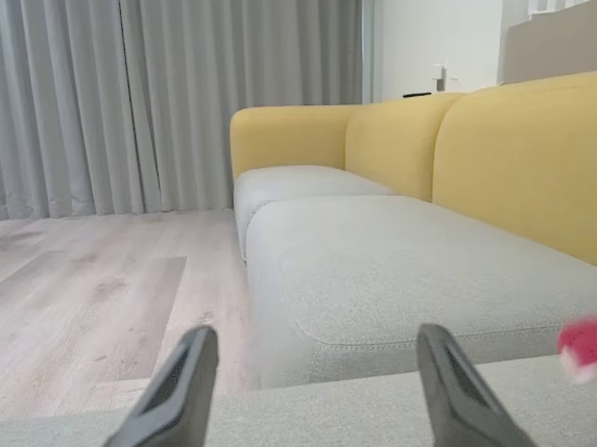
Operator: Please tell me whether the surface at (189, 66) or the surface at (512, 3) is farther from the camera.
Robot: the surface at (189, 66)
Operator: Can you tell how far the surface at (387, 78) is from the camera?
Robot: 3.15 meters
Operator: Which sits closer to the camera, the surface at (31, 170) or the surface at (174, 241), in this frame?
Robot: the surface at (174, 241)
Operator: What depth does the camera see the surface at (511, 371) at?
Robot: 0.42 meters
